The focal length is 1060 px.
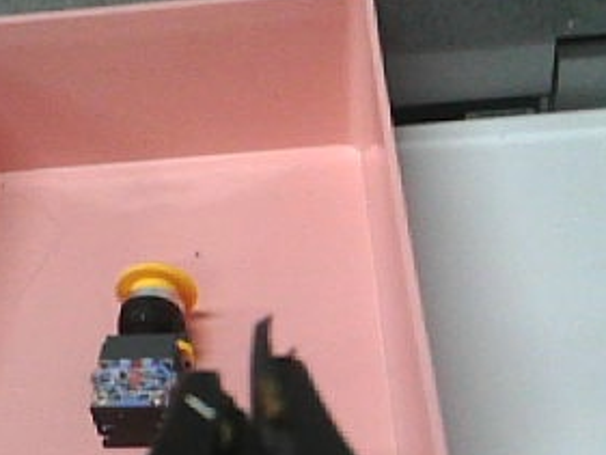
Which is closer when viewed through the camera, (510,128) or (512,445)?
(512,445)

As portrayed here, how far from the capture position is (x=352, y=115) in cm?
58.1

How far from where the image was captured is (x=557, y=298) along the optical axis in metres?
0.513

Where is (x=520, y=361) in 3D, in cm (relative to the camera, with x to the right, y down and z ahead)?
(9.6, 5.9, 48.7)

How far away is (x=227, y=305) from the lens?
20.42 inches

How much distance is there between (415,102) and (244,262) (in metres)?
0.154

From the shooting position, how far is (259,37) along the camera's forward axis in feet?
1.799

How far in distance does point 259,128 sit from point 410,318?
23.4 cm

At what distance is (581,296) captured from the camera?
51.3cm

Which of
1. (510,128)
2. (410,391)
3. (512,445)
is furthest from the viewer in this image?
(510,128)

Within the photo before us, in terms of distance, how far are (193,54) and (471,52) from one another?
0.514 ft

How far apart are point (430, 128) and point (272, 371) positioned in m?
0.506

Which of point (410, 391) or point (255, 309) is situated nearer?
point (410, 391)

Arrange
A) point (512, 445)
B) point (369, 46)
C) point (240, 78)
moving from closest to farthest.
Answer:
1. point (512, 445)
2. point (369, 46)
3. point (240, 78)

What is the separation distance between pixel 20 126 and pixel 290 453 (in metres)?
0.514

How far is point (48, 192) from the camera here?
58.6 cm

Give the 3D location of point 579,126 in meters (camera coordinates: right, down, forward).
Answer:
(0.153, -0.057, 0.602)

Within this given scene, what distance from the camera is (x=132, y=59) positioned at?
1.813 feet

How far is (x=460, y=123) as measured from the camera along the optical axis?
609 mm

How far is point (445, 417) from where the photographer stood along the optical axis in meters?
0.469

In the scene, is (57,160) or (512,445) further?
(57,160)

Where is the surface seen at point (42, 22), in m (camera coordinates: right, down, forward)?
(-0.135, -0.106, 0.535)

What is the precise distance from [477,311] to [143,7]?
0.736ft
